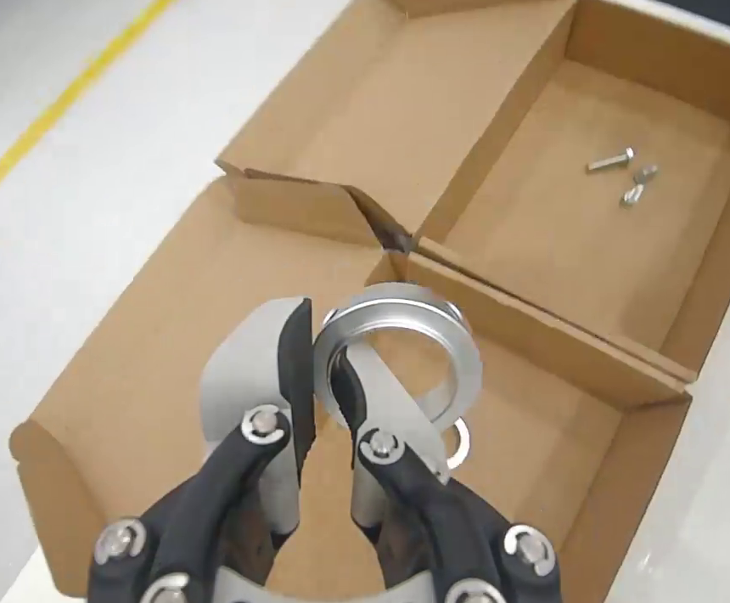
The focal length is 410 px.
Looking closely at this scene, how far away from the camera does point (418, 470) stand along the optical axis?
0.083 metres

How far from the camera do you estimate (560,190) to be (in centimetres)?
40.9

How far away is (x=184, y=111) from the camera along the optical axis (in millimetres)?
1438

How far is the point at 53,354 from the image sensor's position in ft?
3.669

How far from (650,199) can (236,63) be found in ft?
5.053

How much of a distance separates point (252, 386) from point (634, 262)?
39.3 centimetres

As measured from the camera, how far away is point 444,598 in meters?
0.059

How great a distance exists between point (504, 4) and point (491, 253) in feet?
0.928

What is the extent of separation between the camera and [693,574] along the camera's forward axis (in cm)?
28.1

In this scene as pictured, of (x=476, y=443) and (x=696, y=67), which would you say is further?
(x=696, y=67)

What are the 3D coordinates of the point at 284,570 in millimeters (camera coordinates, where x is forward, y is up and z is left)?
(295, -212, 62)

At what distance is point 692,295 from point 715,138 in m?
0.186

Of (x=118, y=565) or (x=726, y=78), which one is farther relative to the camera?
(x=726, y=78)

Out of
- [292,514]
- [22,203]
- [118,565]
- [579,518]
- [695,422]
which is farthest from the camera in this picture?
[22,203]

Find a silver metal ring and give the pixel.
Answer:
(398, 357)

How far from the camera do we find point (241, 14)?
1607 millimetres

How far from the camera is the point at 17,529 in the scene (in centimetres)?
93.1

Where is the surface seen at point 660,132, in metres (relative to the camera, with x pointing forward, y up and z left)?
(0.425, 0.165, -0.289)
